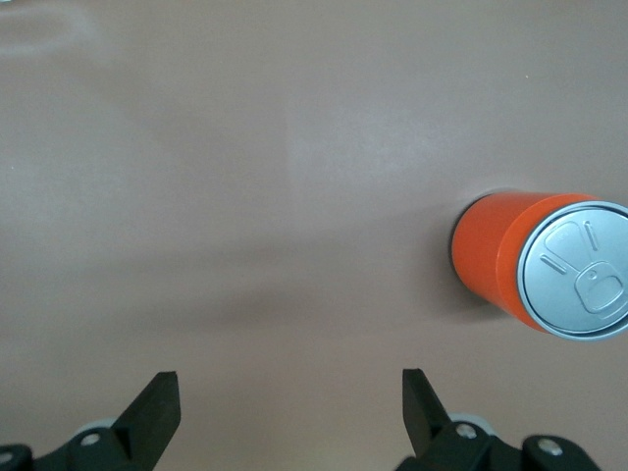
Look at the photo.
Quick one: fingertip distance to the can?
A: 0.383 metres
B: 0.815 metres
A
